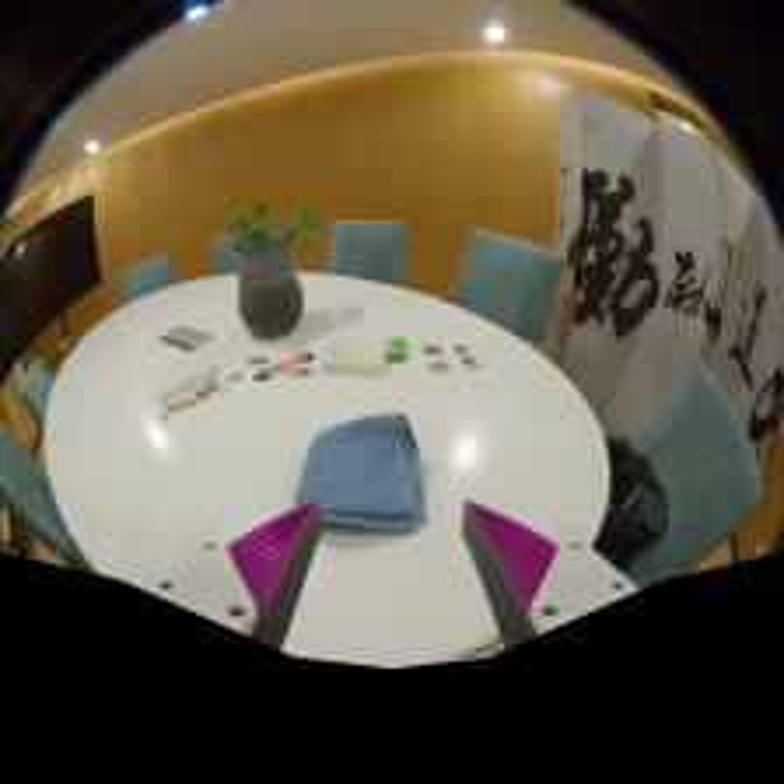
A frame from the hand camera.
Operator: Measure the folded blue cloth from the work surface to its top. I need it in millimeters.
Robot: about 78 mm
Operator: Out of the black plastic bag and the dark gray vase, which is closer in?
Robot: the black plastic bag
